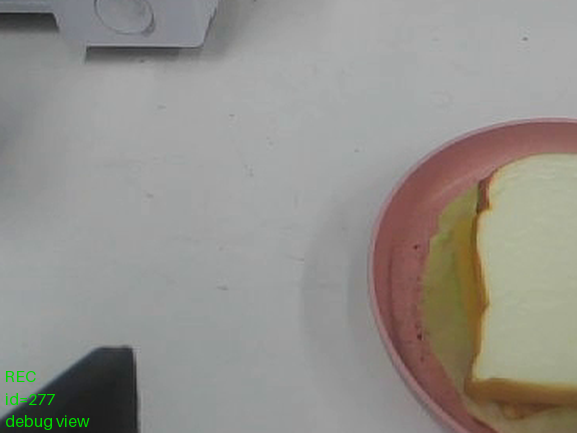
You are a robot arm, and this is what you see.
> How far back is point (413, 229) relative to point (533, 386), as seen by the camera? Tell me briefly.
Point (413, 229) is farther by 103 mm.
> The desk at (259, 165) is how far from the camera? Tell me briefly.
Its depth is about 477 mm.
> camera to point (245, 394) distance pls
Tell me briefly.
Point (245, 394) sits about 383 mm away.
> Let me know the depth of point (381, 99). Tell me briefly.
Estimated at 506 mm.
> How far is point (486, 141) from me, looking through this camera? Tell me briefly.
Looks like 438 mm.
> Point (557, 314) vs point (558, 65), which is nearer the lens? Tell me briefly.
I'd say point (557, 314).
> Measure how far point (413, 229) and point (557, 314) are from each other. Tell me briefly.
About 106 mm apart.
